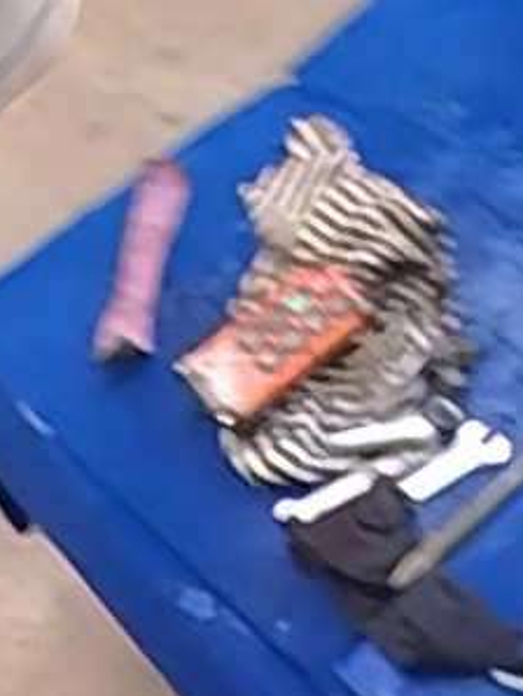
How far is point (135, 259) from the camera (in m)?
1.29
